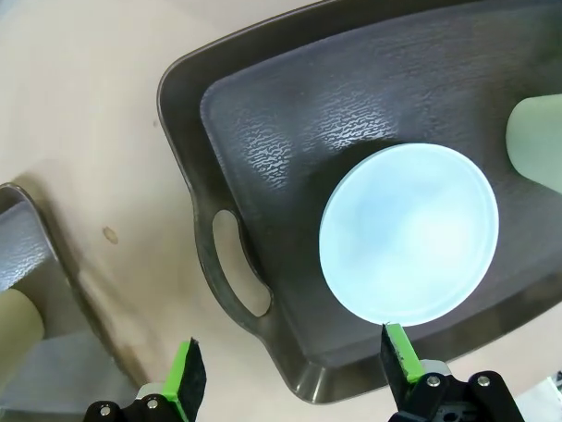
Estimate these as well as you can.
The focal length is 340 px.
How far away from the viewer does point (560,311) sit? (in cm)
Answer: 29.3 cm
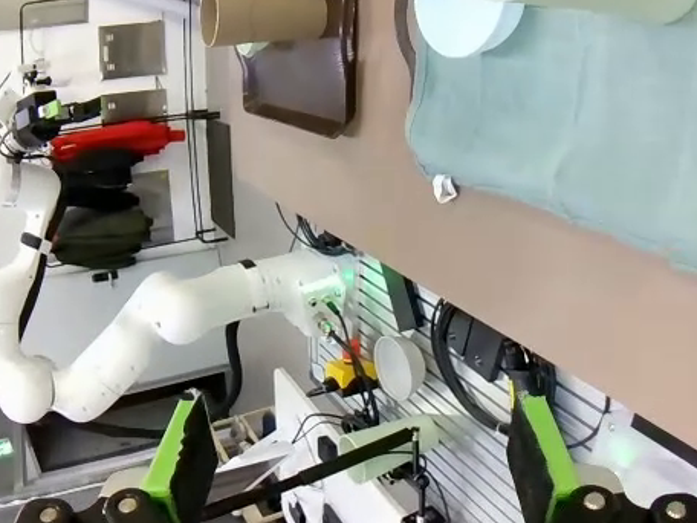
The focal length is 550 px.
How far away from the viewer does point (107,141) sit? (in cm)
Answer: 360.1 cm
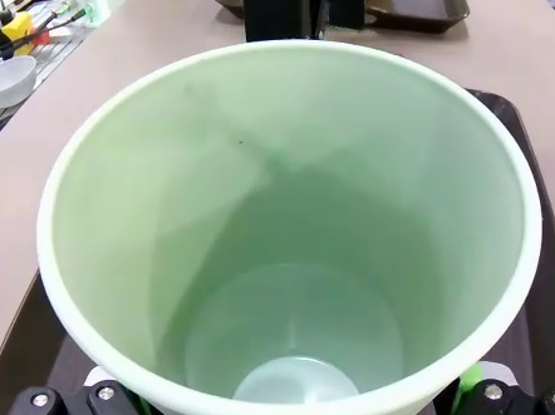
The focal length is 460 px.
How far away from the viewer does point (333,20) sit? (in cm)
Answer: 29.7 cm
